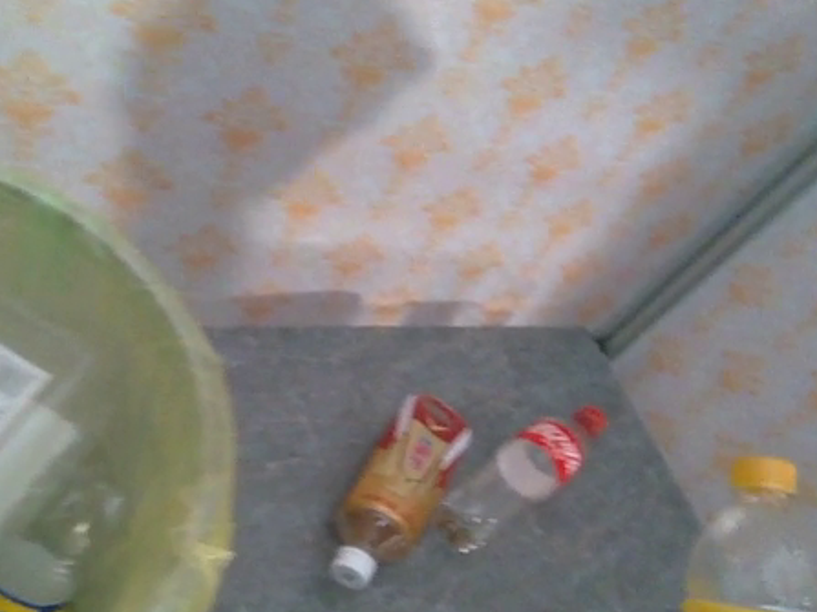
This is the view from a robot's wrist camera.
**How about the white-labelled bottle at pixel [536, 463], does it exceed 3cm across? True or false?**
True

**Estimate how far from the lens the white-labelled bottle at pixel [536, 463] is. No need to be exact. Tell me briefly.**
Approximately 66cm.

